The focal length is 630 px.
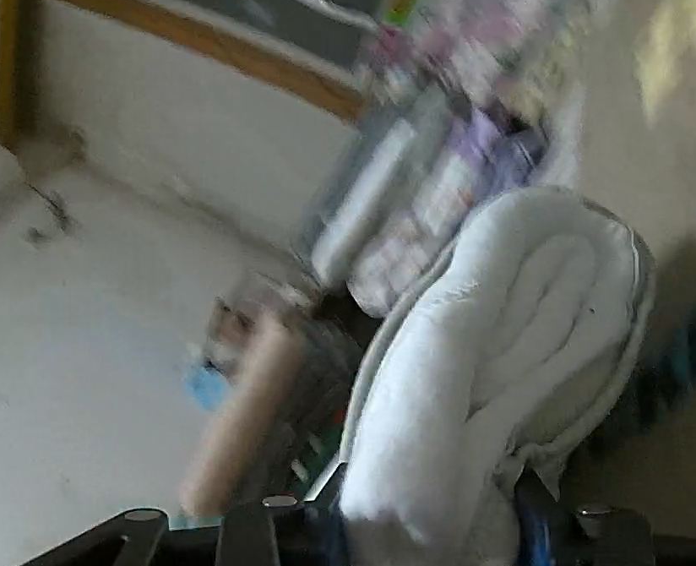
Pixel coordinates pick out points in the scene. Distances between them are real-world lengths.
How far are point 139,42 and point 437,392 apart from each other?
244.3 centimetres

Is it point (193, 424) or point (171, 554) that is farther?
point (193, 424)

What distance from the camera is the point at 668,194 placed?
0.828ft

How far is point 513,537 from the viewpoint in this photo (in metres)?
0.10

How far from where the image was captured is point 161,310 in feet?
7.52

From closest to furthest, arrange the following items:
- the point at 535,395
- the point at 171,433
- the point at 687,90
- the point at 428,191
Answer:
the point at 535,395 < the point at 687,90 < the point at 428,191 < the point at 171,433

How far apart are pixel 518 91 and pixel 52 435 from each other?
1709 millimetres

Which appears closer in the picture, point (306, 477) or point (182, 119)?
point (306, 477)

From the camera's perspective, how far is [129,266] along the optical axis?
2382mm

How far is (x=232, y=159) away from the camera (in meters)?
2.43

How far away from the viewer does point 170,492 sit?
1.85 m

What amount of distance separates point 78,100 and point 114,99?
213 mm

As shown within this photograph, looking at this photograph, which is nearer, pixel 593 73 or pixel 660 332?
pixel 660 332

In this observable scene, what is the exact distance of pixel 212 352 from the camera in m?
2.14

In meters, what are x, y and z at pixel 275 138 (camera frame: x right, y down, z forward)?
(-0.276, -0.538, 2.299)

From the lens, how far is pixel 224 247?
2571 mm

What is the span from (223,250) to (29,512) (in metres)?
1.29

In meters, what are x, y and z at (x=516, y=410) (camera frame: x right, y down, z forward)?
(0.034, 0.026, 0.124)

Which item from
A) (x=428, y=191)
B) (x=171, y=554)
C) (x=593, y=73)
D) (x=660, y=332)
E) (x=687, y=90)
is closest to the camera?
(x=171, y=554)

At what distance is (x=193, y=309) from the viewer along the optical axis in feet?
7.64

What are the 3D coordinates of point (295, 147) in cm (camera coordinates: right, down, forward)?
(-20.2, -50.2, 230.5)

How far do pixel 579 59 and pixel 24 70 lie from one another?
8.582 ft

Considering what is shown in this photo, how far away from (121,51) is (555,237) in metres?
2.50
